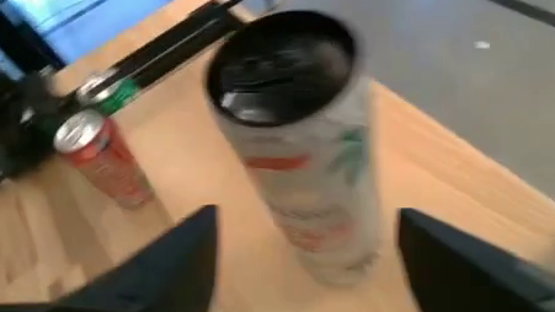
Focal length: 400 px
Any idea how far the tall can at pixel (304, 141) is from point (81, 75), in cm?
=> 68.8 centimetres.
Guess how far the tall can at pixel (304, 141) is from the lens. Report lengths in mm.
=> 140 millimetres.
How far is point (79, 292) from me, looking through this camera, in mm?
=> 61 millimetres.
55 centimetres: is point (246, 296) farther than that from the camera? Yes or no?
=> No.
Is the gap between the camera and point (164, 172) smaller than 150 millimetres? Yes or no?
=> No.
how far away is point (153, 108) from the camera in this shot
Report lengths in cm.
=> 37.6 centimetres.
